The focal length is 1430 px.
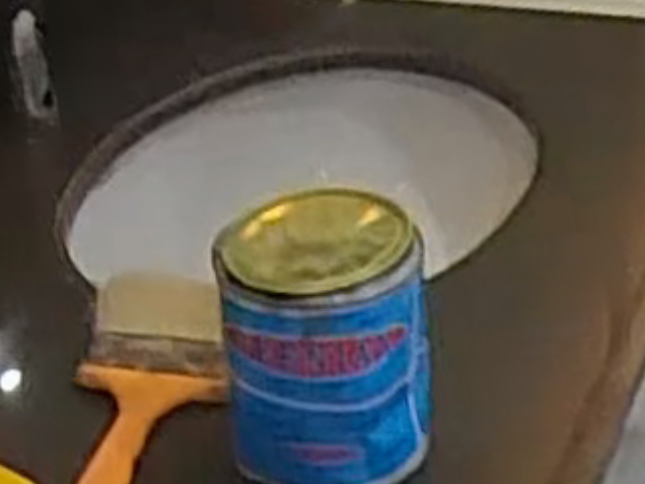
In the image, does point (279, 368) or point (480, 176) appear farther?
point (480, 176)

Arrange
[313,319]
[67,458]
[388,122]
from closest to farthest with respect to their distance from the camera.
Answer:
[313,319] < [388,122] < [67,458]

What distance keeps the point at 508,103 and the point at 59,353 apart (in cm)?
48.4

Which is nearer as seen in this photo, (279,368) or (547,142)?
(279,368)

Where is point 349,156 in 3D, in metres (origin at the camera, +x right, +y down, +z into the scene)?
(0.023, -0.074, 1.261)

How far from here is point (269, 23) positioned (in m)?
1.43

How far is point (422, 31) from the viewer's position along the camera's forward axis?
1.33 m

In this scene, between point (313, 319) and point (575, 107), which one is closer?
point (313, 319)

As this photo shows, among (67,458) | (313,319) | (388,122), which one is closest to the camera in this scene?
(313,319)

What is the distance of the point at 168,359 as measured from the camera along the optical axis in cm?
85.7

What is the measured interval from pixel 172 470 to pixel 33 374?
2.108 feet

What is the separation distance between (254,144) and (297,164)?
1.71 inches

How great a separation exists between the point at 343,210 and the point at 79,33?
68.8 cm

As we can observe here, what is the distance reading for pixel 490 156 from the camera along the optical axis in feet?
4.16

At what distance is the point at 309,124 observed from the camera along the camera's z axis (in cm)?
125.4

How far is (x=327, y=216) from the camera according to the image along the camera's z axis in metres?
0.76

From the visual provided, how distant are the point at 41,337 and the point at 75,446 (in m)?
0.12

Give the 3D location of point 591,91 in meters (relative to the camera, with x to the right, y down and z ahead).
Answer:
(0.230, -0.130, 1.284)

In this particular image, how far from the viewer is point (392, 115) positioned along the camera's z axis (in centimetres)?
126.5

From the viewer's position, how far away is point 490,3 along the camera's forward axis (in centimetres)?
136.5

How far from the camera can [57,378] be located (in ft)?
4.53

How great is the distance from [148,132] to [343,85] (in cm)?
18.4

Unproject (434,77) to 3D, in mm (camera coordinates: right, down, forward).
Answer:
(98, -145, 1293)
